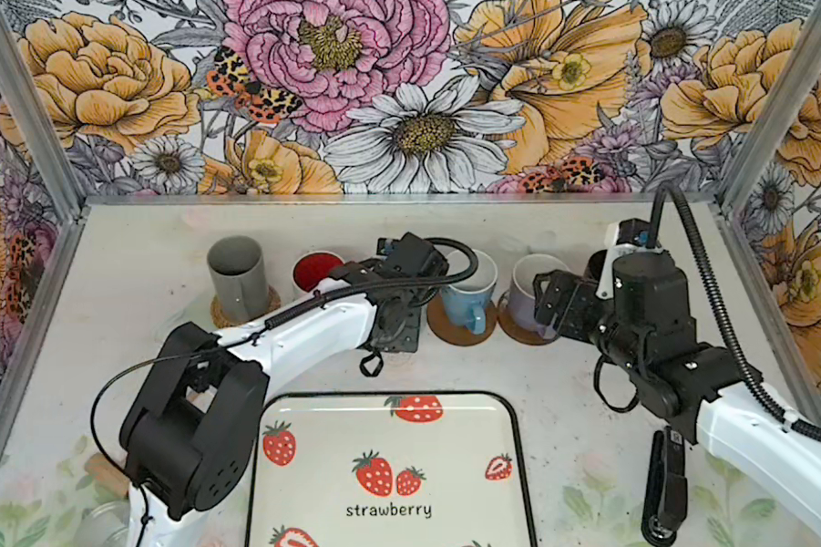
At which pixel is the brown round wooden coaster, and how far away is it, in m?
(507, 324), 1.077 m
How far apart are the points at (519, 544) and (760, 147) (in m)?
0.795
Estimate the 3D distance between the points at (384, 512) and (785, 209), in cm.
82.2
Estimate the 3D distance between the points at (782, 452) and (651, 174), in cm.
83.1
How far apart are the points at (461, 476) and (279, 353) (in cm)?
42.8
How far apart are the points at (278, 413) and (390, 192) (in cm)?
51.0
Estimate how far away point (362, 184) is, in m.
1.276
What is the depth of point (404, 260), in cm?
79.3
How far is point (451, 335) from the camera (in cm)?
105.0
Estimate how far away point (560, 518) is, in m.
0.880
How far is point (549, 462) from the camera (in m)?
0.924
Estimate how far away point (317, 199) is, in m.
1.292
